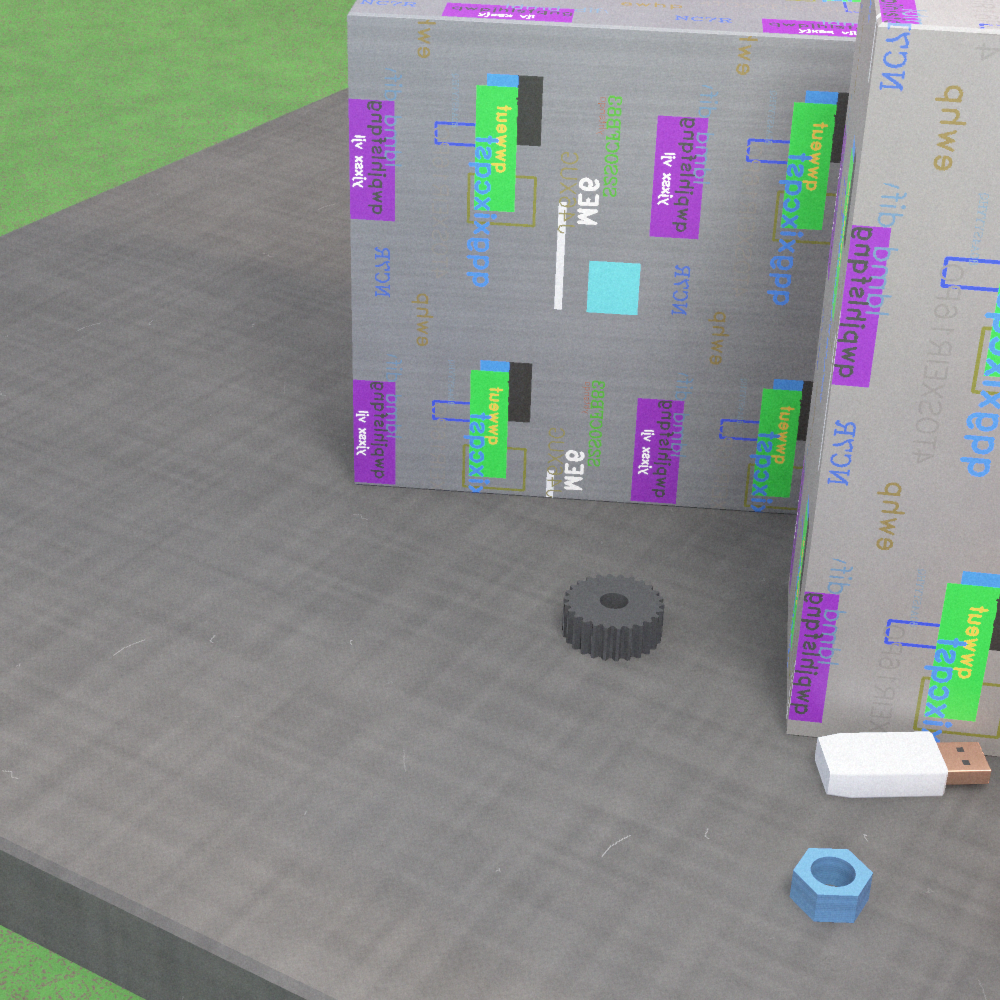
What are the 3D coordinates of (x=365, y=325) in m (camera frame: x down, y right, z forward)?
(-0.054, -0.041, 0.565)

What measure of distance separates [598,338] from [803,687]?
5.43 inches

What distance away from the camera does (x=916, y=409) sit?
0.43m

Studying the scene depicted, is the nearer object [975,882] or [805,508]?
[975,882]

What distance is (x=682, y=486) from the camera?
0.58 m

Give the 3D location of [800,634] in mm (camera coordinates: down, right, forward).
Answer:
(34, 77, 468)

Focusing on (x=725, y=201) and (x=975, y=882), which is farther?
(x=725, y=201)

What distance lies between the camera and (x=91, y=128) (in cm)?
275.7

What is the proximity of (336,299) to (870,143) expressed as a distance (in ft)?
1.15

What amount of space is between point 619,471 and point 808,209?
104 mm

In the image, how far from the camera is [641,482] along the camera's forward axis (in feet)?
1.91

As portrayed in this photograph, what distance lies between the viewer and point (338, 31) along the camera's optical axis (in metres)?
3.24

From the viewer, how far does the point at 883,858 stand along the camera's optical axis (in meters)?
0.44

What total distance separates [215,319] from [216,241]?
0.08 metres

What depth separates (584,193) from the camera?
1.762 feet

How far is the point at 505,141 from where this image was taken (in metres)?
0.53
